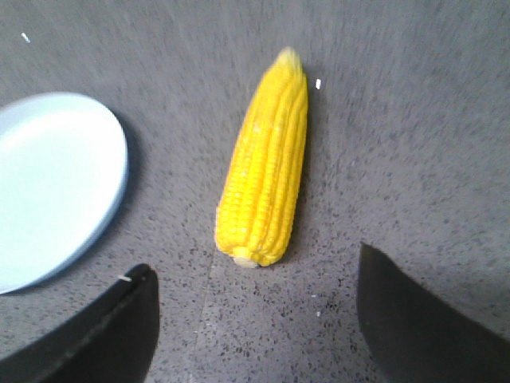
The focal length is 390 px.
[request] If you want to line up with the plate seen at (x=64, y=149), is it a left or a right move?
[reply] Left, I think.
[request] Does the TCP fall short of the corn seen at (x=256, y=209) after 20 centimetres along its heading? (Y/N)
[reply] N
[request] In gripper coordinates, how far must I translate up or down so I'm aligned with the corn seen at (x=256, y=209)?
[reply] Move the gripper 0.028 metres down.
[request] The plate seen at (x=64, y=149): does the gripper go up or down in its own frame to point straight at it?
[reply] Shift down.
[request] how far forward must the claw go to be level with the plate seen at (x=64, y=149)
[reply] 0.242 metres or so.
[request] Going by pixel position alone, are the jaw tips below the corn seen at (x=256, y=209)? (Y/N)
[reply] Y.
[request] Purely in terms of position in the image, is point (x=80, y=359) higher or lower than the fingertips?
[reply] Point (x=80, y=359) is lower in the image.
